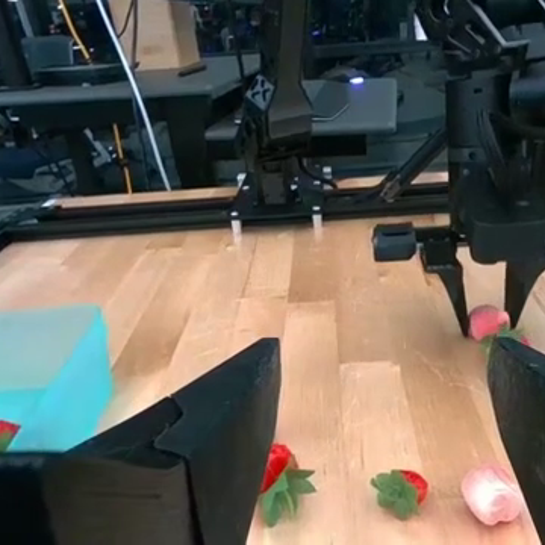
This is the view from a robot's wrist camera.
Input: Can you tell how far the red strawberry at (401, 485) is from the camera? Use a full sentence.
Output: The red strawberry at (401, 485) has a depth from the camera of 26.6 cm.
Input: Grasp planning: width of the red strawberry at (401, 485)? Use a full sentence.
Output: The width across the red strawberry at (401, 485) works out to 2.6 cm.
